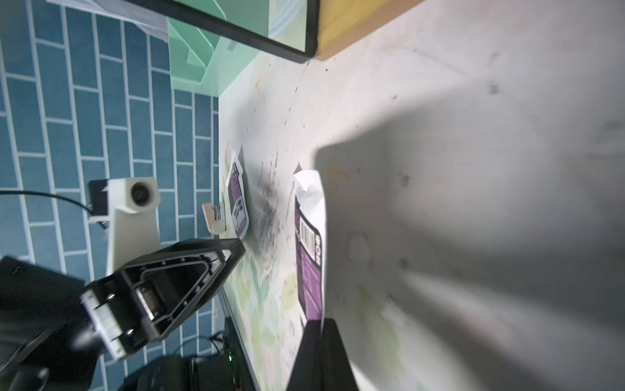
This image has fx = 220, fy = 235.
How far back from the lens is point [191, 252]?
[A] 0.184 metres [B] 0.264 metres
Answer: A
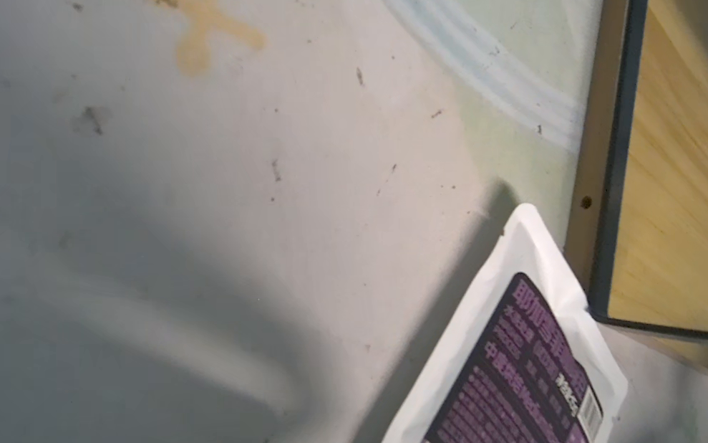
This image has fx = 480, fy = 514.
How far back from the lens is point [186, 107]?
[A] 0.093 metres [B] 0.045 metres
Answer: A
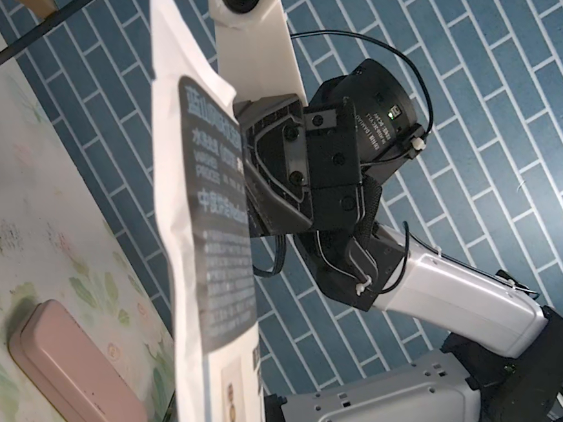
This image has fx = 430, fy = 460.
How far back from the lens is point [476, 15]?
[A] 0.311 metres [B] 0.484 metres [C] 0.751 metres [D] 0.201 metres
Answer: C
